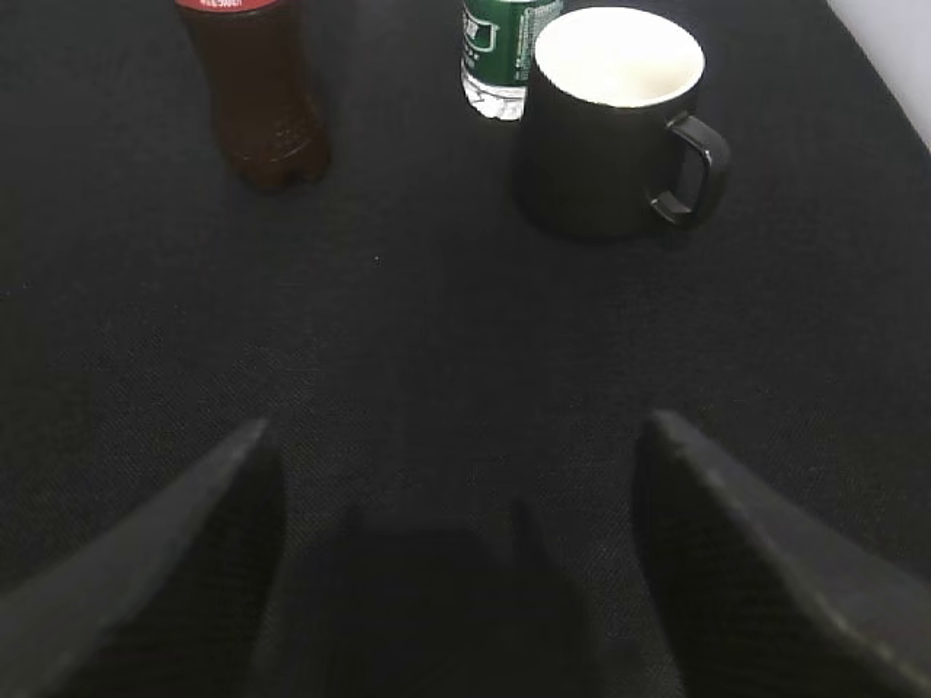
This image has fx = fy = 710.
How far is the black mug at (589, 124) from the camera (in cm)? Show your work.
Actual size ≈ 9.0 cm
Edges: (522, 124), (706, 124)
Size in the image = 706 − 522 = 184 px
Depth = focal length × actual size / size in the image = 710 × 9.0 / 184 = 34.7 cm
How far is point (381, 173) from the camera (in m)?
0.418
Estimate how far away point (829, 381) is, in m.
0.335
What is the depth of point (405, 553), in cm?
28.7
